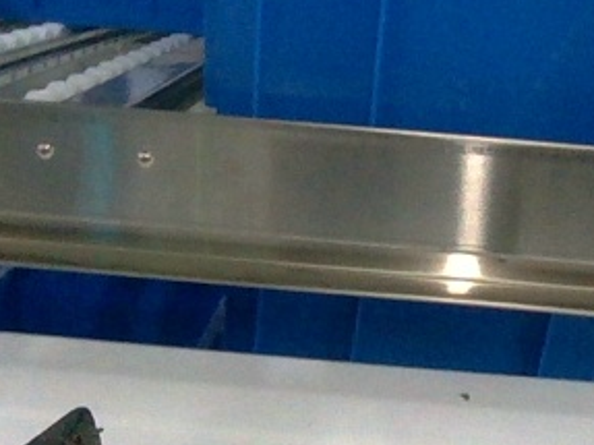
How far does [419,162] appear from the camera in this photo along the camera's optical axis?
0.442m

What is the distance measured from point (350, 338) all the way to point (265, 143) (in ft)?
1.380

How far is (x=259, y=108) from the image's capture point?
47.3 centimetres

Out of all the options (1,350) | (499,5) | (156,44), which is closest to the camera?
(499,5)

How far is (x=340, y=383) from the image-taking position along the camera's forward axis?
0.530 meters

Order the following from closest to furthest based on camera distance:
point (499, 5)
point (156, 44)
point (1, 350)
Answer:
point (499, 5), point (1, 350), point (156, 44)

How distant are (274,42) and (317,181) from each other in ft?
0.260

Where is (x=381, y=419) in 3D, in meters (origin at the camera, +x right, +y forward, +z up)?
(0.053, 0.503, -0.121)

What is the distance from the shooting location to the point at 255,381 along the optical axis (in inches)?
20.95

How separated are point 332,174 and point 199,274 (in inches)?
3.93

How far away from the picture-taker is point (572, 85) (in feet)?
1.466

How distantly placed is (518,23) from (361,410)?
24.7 centimetres

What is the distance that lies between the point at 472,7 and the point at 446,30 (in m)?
0.018

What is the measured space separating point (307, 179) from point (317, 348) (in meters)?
0.408

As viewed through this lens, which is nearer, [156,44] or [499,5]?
[499,5]

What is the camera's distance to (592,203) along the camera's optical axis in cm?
44.1

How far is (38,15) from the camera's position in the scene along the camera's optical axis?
974 mm

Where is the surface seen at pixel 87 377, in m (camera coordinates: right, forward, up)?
(-0.131, 0.536, -0.099)

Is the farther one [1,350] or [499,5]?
[1,350]

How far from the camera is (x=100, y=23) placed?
3.175 feet

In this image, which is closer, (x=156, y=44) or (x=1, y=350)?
(x=1, y=350)

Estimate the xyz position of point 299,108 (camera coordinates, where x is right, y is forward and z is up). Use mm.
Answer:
(2, 472, 64)

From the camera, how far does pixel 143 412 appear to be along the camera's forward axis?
1.661ft
